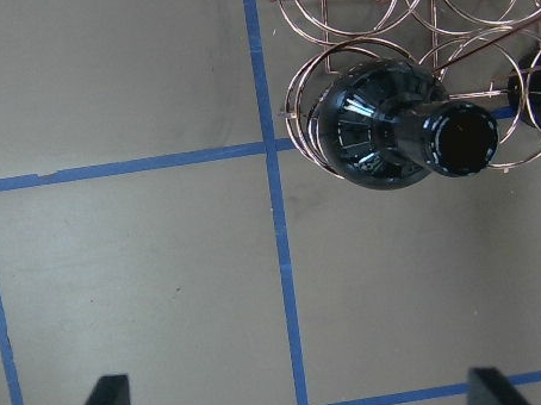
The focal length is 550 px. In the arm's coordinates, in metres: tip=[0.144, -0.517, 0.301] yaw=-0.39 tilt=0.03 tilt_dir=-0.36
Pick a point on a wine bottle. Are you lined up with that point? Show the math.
Wine bottle: at (390, 126)
Where the gripper would land: (259, 217)
Gap right in the picture ≈ 0.054 m
Gap up in the picture ≈ 0.074 m
Picture right, in the arm's axes = (cos(yaw), sin(yaw)) = (cos(-0.39), sin(-0.39)) = (0.925, -0.380)
Picture up, in the arm's axes = (-sin(yaw), cos(yaw)) = (0.380, 0.925)
Move = gap right × picture right + gap up × picture up = 0.054 × (0.925, -0.380) + 0.074 × (0.380, 0.925) = (0.078, 0.048) m
Target = tip + move = (0.144, -0.517) + (0.078, 0.048) = (0.222, -0.469) m
Length of the move = √(0.078² + 0.048²) = 0.092 m
Lined up (within 0.02 m)? 0.092 ≥ 0.02, so no
